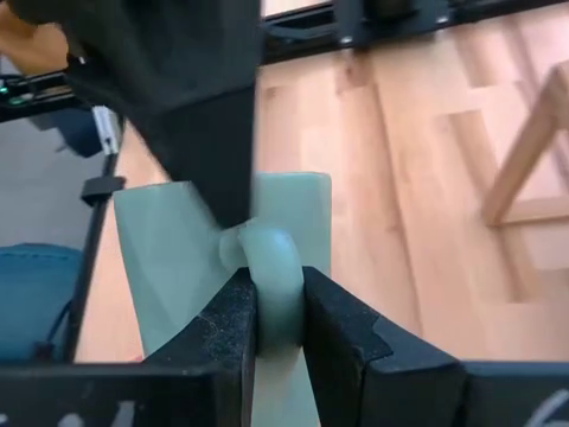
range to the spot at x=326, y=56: 50cm
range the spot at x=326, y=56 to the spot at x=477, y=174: 24cm
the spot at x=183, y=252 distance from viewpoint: 12cm
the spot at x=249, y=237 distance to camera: 10cm
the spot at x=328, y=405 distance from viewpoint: 8cm
